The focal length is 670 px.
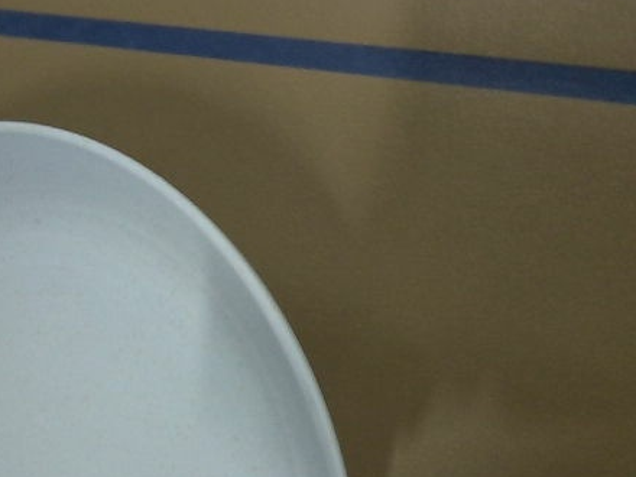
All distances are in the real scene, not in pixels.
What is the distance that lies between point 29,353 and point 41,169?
0.190 ft

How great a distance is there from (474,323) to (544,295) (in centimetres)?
2.2

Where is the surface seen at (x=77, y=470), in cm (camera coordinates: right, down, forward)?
(-7.3, 7.1, 20.3)

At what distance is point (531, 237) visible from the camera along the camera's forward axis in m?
0.207

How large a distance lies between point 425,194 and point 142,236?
89 millimetres

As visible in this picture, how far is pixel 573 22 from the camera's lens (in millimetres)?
206

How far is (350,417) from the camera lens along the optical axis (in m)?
0.216

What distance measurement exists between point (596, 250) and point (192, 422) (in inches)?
5.12

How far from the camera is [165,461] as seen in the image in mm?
197

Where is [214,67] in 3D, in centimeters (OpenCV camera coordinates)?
(-3.6, -6.0, 23.0)

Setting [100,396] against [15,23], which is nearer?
[100,396]

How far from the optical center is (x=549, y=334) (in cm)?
20.6

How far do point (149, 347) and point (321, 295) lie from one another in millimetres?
57

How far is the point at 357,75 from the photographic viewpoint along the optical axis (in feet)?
0.721

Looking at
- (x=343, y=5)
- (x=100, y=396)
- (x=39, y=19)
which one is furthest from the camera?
(x=39, y=19)

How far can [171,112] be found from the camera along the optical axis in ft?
0.766

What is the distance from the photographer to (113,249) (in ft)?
0.651

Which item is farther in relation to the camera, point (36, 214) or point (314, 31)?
point (314, 31)

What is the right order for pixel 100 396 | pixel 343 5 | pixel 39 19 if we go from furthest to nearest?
pixel 39 19, pixel 343 5, pixel 100 396

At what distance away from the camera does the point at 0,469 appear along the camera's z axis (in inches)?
8.32

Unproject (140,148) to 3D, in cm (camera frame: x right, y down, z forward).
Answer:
(-6.3, -3.2, 23.5)

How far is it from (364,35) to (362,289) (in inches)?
3.30

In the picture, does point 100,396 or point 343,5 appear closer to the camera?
point 100,396
